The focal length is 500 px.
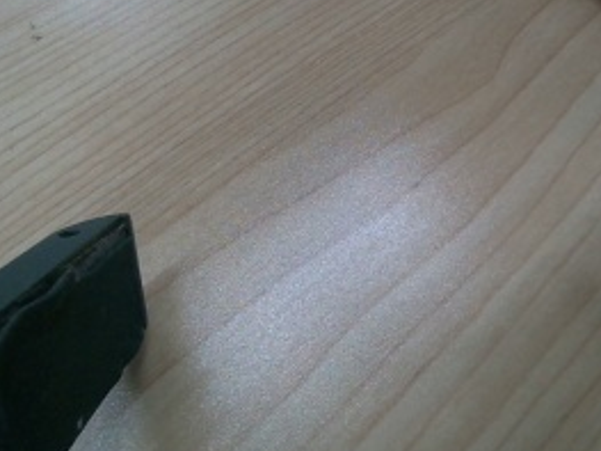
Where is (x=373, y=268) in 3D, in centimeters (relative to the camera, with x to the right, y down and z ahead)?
(1.5, 0.9, 10.1)

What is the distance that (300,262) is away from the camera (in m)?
0.103

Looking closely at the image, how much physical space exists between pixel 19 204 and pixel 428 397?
95 millimetres

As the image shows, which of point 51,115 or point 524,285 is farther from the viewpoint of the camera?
point 51,115

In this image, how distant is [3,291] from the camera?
2.51 inches

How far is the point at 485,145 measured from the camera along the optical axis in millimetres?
110

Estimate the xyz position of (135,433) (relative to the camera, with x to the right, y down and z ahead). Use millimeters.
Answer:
(-29, 38, 92)

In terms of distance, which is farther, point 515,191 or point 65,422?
point 515,191

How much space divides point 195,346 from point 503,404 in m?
0.059

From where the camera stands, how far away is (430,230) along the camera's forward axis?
0.103 metres

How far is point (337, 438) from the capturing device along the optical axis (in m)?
0.088

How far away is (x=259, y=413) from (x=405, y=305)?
0.112ft

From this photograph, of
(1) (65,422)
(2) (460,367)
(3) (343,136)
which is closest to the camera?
(1) (65,422)

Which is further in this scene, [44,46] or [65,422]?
[44,46]

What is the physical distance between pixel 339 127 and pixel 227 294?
1.80 inches

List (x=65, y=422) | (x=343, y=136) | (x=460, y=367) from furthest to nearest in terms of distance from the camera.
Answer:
(x=343, y=136) > (x=460, y=367) > (x=65, y=422)

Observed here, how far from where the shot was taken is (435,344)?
0.093 m

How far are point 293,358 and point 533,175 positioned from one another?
0.214ft

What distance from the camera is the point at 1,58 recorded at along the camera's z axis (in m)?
0.133

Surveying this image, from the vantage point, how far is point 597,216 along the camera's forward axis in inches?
3.94

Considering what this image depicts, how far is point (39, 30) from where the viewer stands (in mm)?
136

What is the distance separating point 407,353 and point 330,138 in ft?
0.168

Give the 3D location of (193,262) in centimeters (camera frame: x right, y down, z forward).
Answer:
(-2.2, 0.8, 10.5)
